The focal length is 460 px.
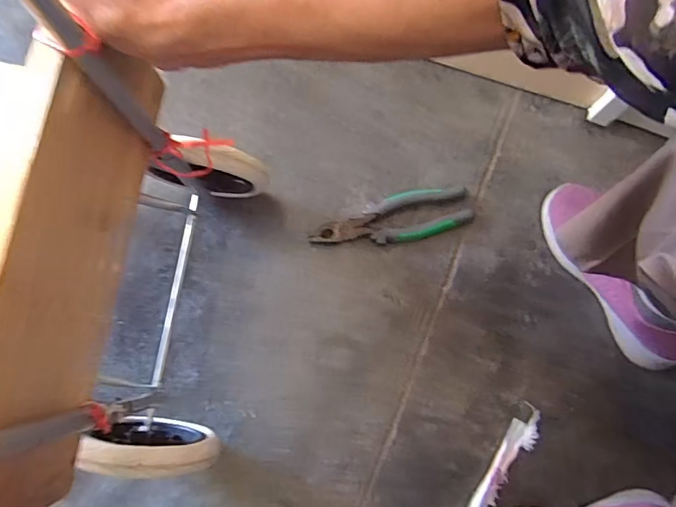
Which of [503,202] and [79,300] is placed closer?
[79,300]

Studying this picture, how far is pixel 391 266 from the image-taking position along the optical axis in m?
0.591

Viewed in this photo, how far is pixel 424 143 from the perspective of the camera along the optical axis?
611mm

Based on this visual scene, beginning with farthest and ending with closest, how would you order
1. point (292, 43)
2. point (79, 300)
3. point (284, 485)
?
point (284, 485) → point (79, 300) → point (292, 43)

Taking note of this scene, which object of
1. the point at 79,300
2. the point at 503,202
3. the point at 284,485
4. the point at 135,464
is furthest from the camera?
the point at 503,202

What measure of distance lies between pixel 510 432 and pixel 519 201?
28.8 cm

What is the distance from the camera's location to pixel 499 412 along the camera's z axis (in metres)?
0.552

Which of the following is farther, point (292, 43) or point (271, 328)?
point (271, 328)

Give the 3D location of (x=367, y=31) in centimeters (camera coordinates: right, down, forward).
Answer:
(1.7, -13.1, 27.2)

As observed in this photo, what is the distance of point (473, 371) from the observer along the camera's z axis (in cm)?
56.2

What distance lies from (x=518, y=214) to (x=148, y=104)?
1.484 feet

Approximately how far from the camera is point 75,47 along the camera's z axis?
10.52 inches

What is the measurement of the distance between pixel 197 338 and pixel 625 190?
1.557ft

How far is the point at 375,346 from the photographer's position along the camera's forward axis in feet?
1.868

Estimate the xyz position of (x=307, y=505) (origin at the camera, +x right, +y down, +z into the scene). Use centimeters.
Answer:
(-3.6, 29.3, 53.5)

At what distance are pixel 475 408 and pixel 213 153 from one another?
420 millimetres

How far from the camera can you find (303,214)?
0.603m

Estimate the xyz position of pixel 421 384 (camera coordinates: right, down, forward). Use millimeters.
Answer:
(101, 160, 560)

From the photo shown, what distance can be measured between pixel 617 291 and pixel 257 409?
0.428m

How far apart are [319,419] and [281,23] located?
0.438 m

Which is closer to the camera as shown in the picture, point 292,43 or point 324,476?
point 292,43

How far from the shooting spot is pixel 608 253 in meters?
0.412

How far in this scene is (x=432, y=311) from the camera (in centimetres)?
58.0
